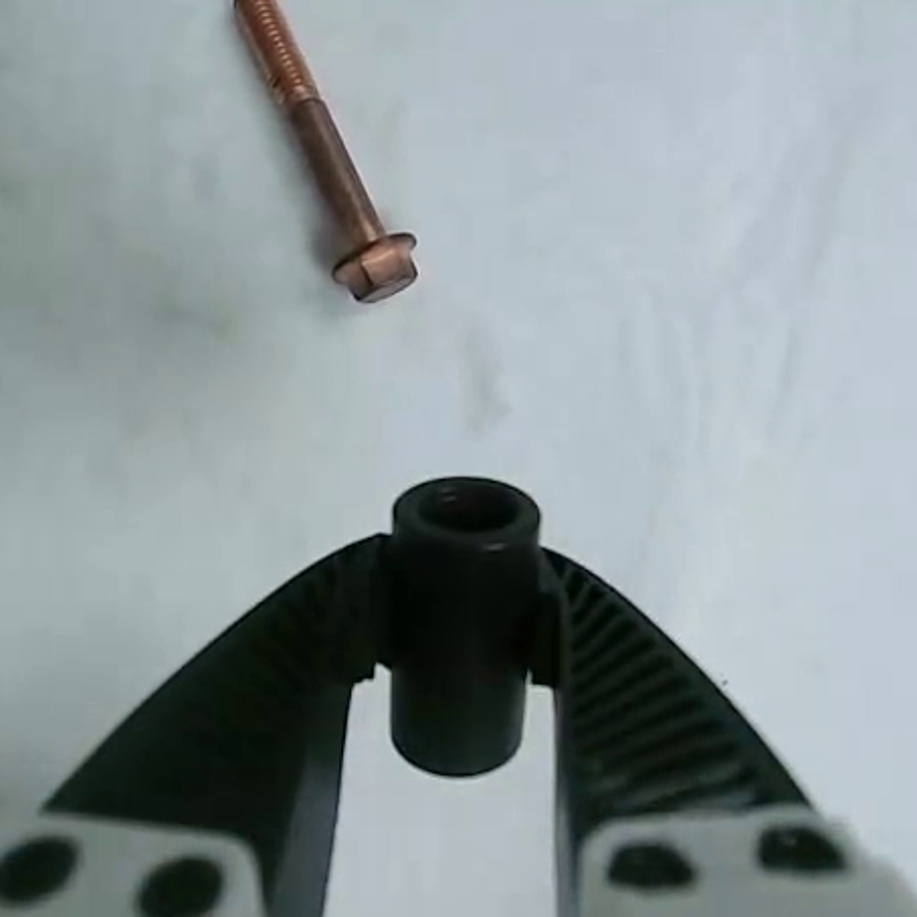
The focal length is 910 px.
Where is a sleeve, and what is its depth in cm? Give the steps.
Location: (467, 663)
Opposite edges: (472, 477), (472, 776)
Span in pixels = 776 - 477 = 299 px
Actual span ≈ 4.3 cm
Depth = focal length * actual span / span in pixels = 910 * 4.3 / 299 = 13.1 cm
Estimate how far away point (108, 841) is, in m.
0.07
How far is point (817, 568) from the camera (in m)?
0.23
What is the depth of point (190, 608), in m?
0.20
